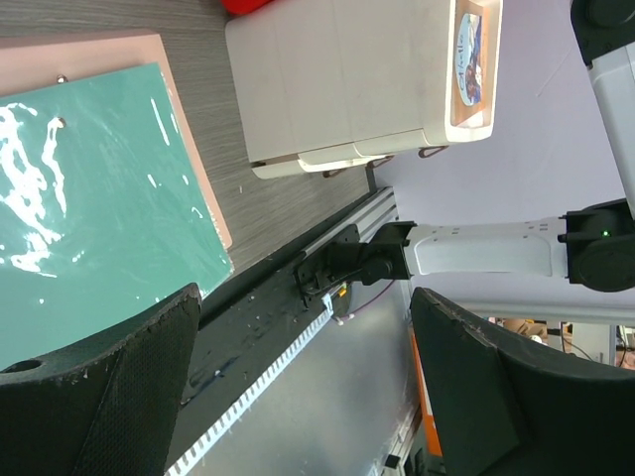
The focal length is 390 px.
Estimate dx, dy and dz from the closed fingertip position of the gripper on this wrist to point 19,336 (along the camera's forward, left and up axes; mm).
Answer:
(130, 214, -52)

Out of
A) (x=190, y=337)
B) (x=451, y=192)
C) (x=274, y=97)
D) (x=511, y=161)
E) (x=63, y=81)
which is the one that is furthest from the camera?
(x=451, y=192)

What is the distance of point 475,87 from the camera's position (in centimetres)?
49.9

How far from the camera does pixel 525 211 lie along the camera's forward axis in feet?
2.50

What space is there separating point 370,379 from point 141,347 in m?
0.73

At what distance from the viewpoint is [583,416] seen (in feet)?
0.18

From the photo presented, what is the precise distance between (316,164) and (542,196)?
503 mm

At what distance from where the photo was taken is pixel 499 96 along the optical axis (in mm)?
706

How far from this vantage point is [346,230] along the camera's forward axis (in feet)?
2.28

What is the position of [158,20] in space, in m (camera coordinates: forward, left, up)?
(0.398, 0.165, 0.227)

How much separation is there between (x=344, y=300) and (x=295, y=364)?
0.17 m

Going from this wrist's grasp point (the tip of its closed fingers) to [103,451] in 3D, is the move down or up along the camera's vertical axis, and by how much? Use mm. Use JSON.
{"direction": "down", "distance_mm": 23}

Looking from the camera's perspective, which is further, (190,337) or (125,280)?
(125,280)

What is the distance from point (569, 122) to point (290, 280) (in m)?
0.55

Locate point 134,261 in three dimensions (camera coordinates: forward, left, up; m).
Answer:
(0.356, 0.169, -0.019)

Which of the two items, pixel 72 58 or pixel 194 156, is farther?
pixel 194 156

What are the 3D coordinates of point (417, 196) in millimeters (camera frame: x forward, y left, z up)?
(872, -221, 97)

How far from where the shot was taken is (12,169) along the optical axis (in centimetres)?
26.8

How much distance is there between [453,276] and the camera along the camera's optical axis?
2.896 ft

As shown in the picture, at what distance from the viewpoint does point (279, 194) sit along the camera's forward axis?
55.2 centimetres

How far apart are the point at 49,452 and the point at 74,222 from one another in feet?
0.96

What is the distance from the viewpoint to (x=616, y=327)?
851mm

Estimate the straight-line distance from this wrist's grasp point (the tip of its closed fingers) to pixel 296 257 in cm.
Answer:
42.9

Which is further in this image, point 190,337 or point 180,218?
point 180,218

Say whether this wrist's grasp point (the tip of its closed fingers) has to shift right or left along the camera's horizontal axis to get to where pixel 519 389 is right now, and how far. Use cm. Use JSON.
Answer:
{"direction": "right", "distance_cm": 4.0}

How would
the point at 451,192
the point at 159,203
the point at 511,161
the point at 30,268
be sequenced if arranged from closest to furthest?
the point at 30,268
the point at 159,203
the point at 511,161
the point at 451,192

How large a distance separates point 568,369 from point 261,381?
1.590 ft
